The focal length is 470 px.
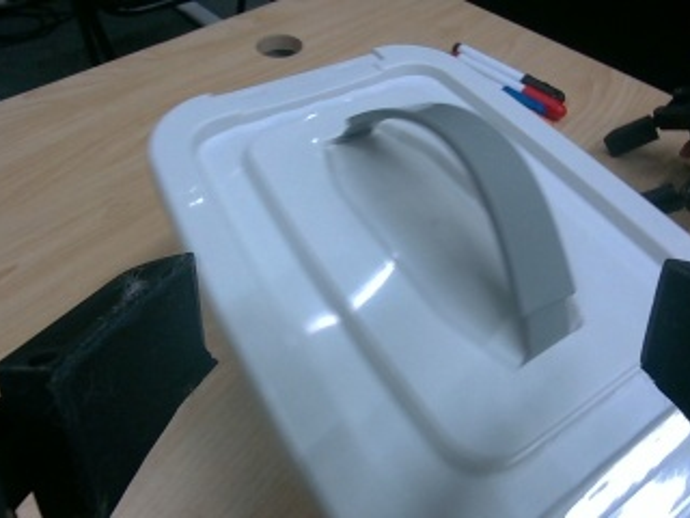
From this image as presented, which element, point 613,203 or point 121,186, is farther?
point 121,186

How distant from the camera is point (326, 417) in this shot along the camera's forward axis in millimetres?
134

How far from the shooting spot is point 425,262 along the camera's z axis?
0.167 metres

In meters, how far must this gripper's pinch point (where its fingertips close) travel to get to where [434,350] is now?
0.043

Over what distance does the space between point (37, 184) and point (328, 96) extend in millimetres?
277

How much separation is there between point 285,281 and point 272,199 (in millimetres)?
39

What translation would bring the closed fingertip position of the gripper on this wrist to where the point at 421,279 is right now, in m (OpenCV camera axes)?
(0.009, 0.000, 0.051)

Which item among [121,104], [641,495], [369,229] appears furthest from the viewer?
[121,104]

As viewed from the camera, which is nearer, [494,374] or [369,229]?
[494,374]

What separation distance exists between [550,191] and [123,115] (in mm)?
386

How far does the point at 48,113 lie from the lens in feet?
1.428

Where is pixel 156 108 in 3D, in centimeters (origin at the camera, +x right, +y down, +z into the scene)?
(-17.2, -13.7, 44.1)

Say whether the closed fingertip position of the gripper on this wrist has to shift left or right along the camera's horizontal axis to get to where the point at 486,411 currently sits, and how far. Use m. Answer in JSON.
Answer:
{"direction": "right", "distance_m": 0.024}

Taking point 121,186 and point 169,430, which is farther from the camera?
point 121,186

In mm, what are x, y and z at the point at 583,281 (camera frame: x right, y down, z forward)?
(89, 8, 168)

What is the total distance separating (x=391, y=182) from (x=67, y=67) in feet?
5.596

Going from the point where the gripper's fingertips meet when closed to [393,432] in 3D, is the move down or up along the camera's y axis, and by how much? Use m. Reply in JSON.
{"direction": "down", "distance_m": 0.042}

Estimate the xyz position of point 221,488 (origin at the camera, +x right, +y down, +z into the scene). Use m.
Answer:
(-0.063, 0.118, 0.244)

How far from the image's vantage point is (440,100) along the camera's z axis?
234 millimetres

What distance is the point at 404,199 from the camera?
0.601ft

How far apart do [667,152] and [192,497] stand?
1.522 ft

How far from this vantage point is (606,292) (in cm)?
16.5

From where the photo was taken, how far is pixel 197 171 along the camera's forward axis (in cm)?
19.1

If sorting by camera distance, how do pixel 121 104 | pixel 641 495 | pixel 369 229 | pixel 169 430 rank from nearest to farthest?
pixel 641 495
pixel 369 229
pixel 169 430
pixel 121 104

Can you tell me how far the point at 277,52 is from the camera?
0.503m

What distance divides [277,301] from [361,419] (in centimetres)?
4.8

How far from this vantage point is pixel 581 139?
16.47 inches
